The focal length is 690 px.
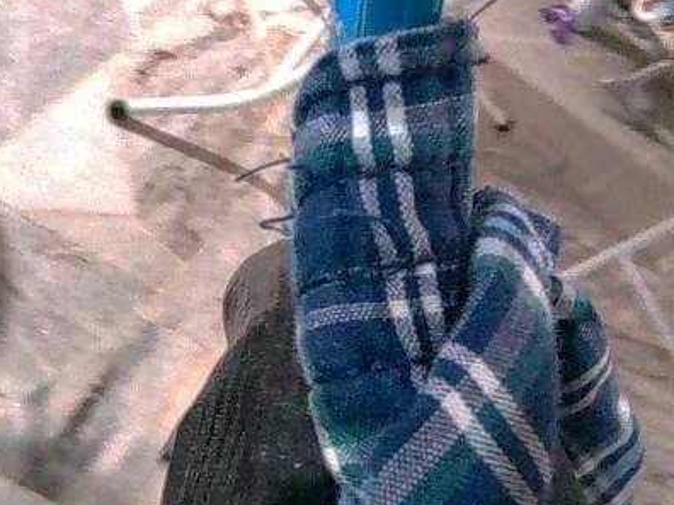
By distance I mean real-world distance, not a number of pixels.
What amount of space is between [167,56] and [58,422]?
0.622 meters

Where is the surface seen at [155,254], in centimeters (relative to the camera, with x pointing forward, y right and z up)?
(94.9, -25.3, -0.3)

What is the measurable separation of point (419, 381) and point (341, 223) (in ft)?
0.054

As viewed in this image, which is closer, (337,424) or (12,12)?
(337,424)

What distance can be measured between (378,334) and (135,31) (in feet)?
3.840

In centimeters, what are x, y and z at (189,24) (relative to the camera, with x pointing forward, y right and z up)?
(117.7, -25.3, 38.9)

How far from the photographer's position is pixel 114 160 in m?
0.992

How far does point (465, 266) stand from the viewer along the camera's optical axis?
0.067 metres

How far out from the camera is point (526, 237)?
0.070 metres

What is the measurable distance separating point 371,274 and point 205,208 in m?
0.975

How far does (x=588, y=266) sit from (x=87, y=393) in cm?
78.7

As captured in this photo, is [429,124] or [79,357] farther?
[79,357]

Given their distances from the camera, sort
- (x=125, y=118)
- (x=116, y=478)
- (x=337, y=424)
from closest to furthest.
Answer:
(x=337, y=424) → (x=116, y=478) → (x=125, y=118)

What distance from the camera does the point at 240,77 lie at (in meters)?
1.166

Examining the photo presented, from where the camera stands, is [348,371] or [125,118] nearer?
[348,371]

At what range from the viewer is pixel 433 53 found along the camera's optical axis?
0.213ft

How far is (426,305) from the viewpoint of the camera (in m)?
0.064

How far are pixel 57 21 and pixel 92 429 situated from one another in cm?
65.1

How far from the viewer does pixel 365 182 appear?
0.066 m

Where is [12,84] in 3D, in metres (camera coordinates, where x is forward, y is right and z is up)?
(0.983, -0.472, 0.245)

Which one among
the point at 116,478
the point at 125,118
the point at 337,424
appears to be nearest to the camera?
the point at 337,424

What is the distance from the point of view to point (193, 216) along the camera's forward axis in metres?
1.002

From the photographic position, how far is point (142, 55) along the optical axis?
1106 mm
